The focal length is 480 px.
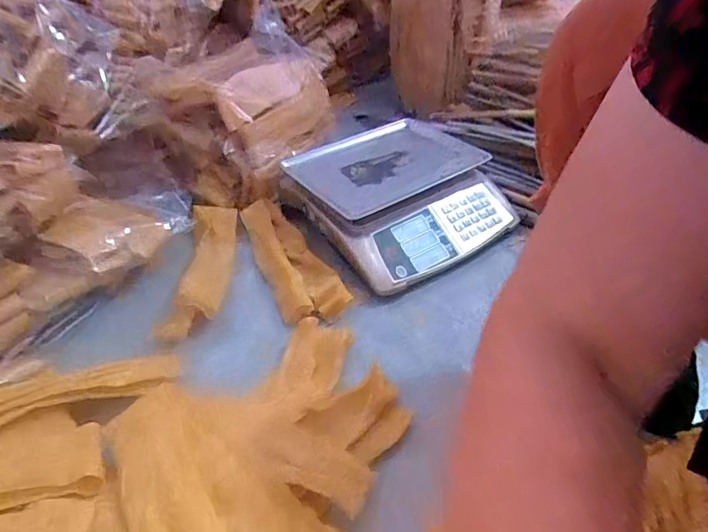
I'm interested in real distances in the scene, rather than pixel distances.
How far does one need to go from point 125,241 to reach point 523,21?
4.053ft

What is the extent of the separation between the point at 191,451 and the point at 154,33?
0.819 metres

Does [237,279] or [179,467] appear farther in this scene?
[237,279]

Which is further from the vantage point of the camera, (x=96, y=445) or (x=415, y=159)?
(x=415, y=159)

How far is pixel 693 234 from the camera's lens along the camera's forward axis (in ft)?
0.698

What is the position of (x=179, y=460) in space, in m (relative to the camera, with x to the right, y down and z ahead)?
(-0.176, 0.196, 0.481)

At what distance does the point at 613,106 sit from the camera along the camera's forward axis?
8.79 inches

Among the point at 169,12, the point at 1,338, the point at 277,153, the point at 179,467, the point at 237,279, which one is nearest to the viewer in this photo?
the point at 179,467

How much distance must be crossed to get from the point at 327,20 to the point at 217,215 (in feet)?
2.603

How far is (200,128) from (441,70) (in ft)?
2.233

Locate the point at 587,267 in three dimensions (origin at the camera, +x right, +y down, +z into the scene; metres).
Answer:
(0.115, 0.001, 0.235)

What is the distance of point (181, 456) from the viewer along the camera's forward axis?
1.591ft

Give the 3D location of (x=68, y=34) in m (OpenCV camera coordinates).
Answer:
(-0.466, -0.377, 0.779)

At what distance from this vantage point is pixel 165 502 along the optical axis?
445mm

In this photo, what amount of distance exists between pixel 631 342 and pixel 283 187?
0.740 metres

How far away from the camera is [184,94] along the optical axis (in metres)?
0.829

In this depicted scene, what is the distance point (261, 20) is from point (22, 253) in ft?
2.335

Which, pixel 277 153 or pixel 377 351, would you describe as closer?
pixel 377 351

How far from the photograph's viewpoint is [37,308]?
661mm

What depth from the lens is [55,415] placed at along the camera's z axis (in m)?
0.553

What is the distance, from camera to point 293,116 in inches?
38.64

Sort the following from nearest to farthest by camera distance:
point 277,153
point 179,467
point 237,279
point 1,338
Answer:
point 179,467
point 1,338
point 237,279
point 277,153

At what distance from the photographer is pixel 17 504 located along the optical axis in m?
0.456
